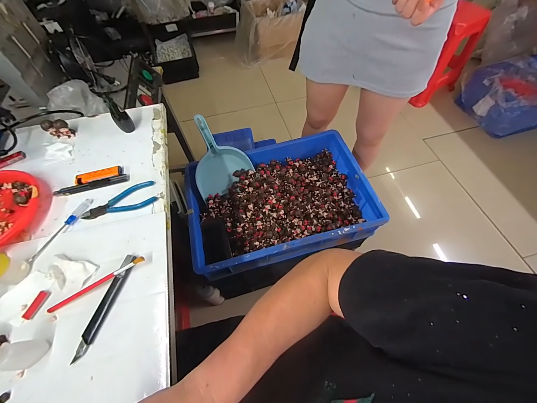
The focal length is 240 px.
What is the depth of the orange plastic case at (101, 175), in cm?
45.5
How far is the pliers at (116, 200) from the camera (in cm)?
43.4
